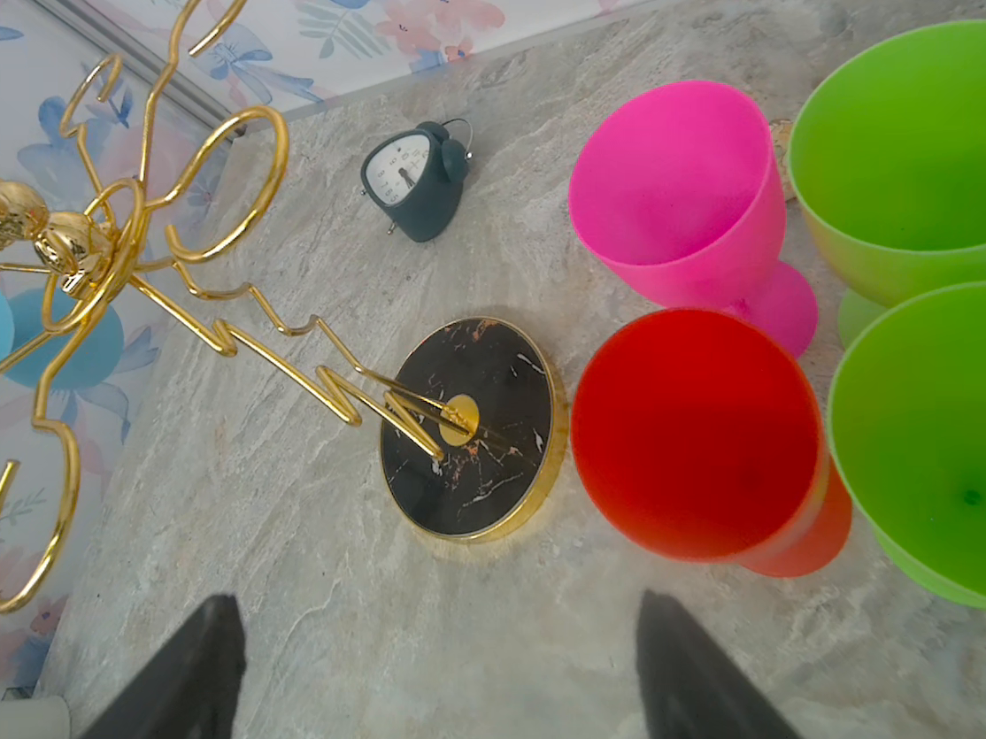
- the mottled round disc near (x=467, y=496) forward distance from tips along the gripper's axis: 10 inches
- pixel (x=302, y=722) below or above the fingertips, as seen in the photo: Below
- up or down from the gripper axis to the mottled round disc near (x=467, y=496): Down
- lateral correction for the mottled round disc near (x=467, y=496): Right
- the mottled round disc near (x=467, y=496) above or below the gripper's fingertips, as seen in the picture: Above
